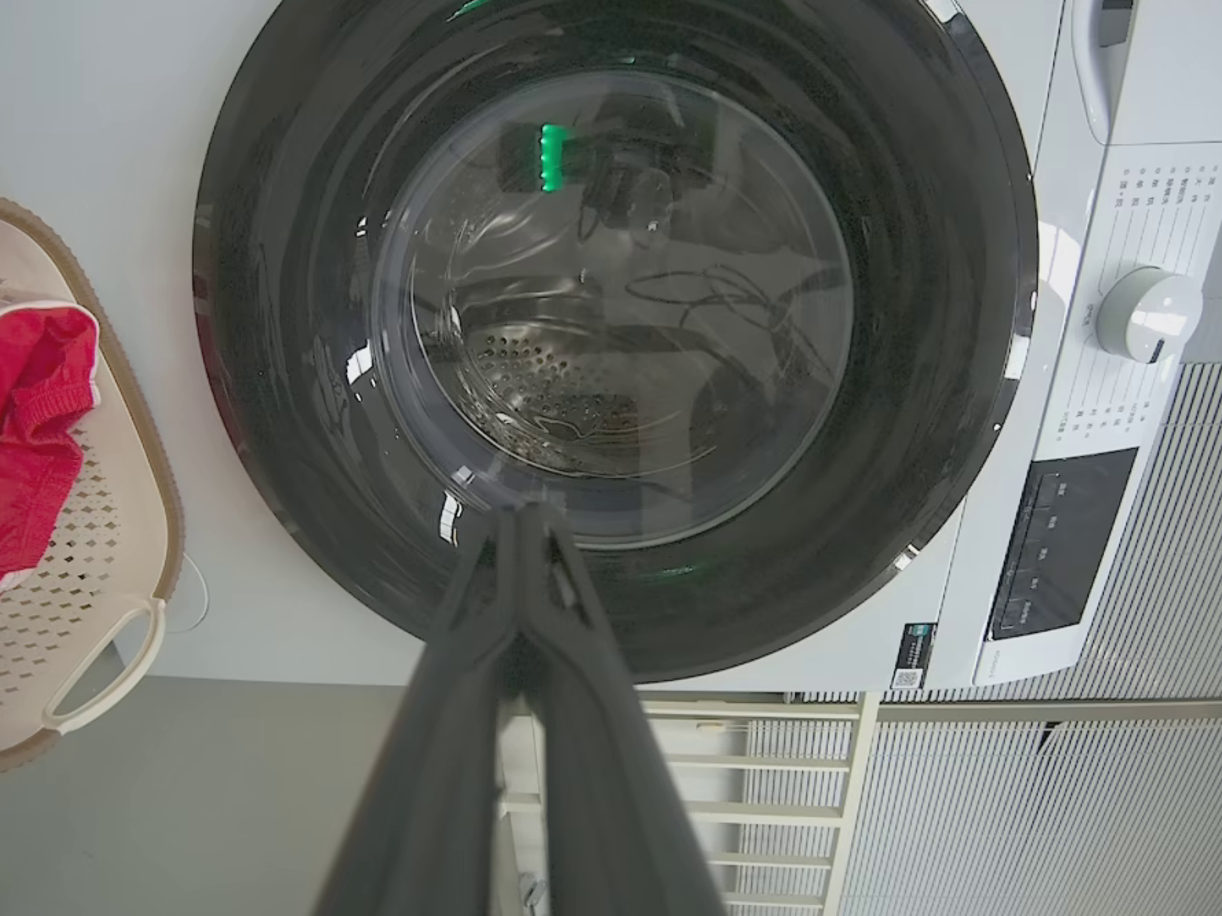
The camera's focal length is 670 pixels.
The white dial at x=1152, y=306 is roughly 2.2 in across.
